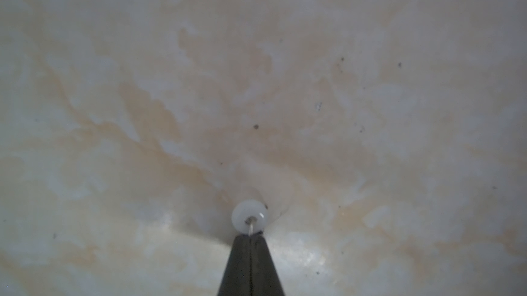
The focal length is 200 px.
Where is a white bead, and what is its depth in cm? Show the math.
Pixel: (249, 208)
Opposite edges: (231, 216), (267, 216)
Apparent size = 267 - 231 = 36 px
Physical size ≈ 1.6 cm
Depth = focal length * physical size / apparent size = 200 * 1.6 / 36 = 8.9 cm
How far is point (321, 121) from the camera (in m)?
0.083
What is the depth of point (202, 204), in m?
0.090
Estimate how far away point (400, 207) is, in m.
0.093
